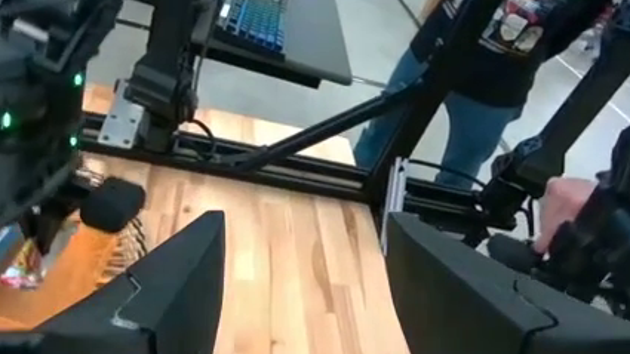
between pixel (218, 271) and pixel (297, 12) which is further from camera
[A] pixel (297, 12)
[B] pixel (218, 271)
[A]
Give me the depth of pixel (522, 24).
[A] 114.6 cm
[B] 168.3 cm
[A]
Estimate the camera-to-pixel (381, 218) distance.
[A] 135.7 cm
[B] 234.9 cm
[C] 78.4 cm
[C]
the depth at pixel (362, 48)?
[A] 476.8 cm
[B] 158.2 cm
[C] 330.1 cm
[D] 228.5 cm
[C]
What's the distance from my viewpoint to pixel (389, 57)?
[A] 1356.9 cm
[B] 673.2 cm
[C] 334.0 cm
[C]
